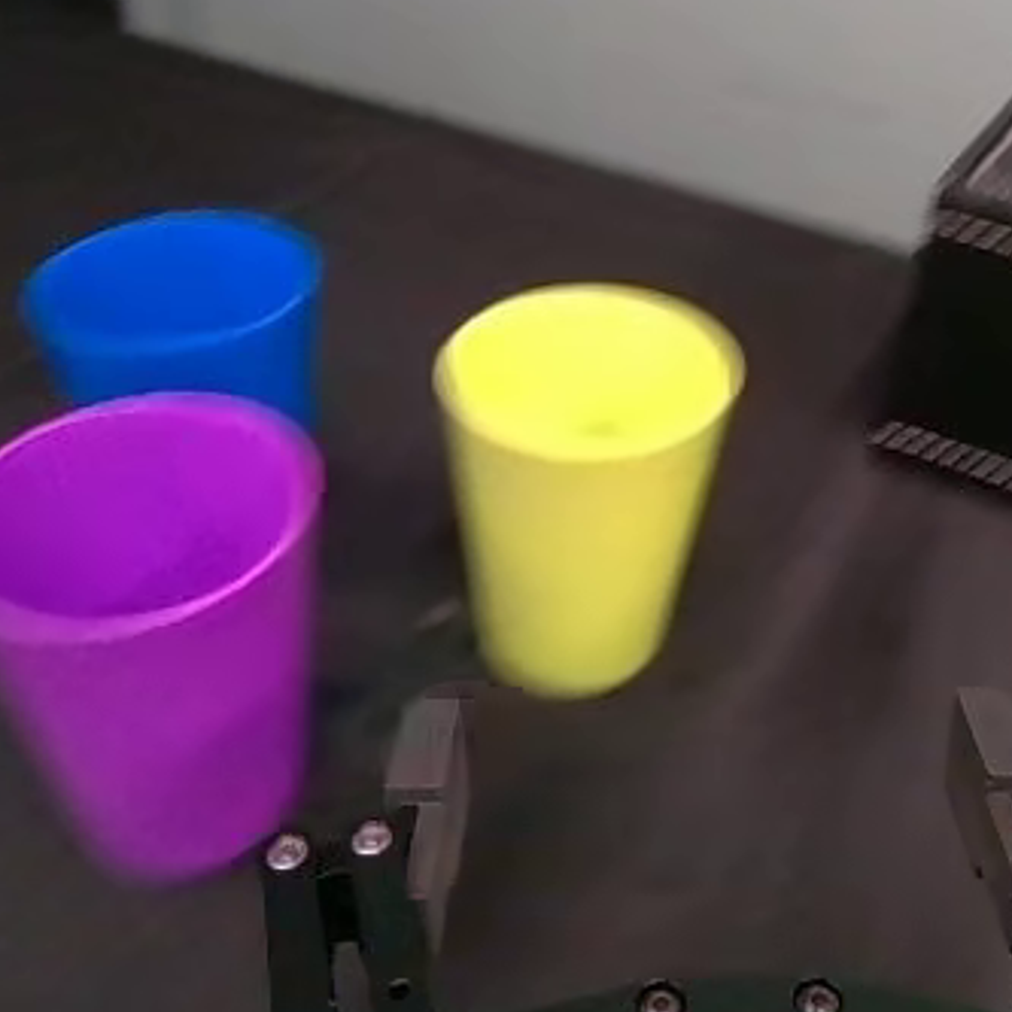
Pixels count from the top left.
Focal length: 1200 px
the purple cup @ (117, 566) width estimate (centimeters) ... 5.9
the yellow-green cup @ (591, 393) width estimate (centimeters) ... 5.7
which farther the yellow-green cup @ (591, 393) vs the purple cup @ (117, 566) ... yellow-green cup
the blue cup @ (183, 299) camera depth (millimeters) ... 314
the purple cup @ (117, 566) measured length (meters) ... 0.091
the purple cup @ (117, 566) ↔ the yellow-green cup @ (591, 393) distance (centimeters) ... 11.5
